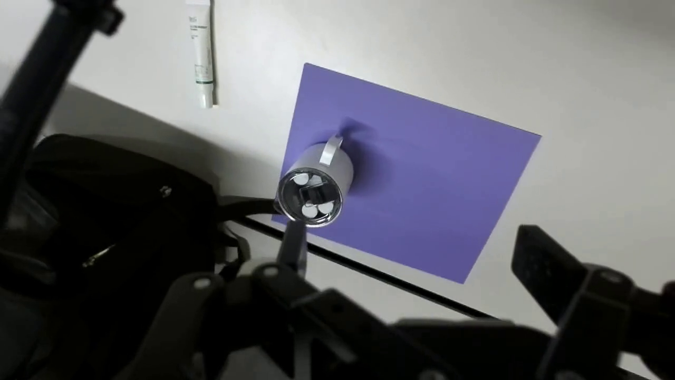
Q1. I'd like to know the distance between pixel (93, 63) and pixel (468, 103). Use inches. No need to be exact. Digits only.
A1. 21

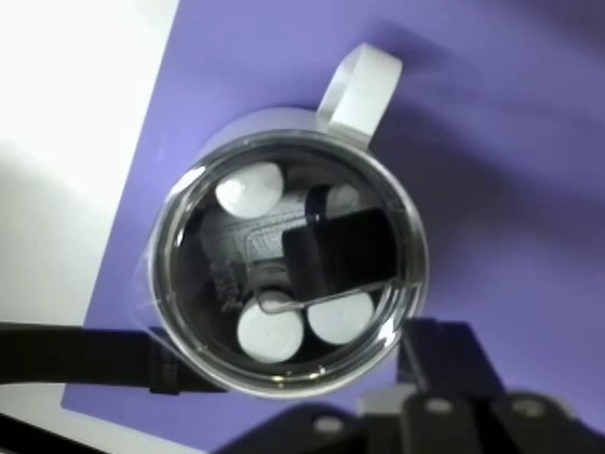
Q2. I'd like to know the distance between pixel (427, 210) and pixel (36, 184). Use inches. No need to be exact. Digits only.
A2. 7

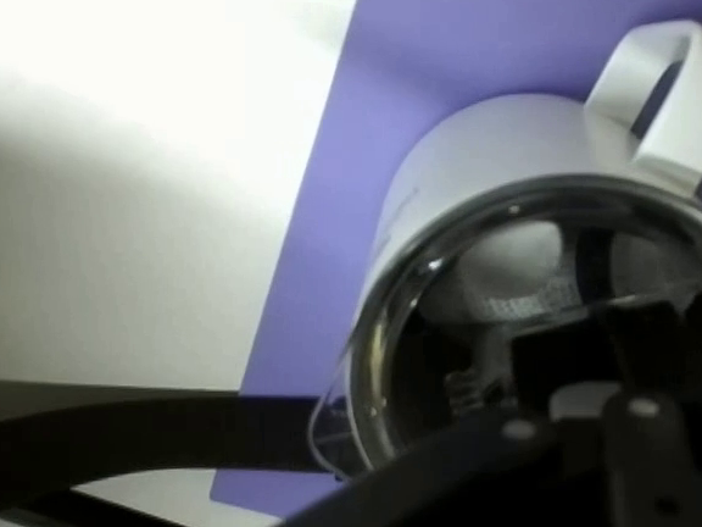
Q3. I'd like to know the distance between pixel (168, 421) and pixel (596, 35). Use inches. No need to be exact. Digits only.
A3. 7

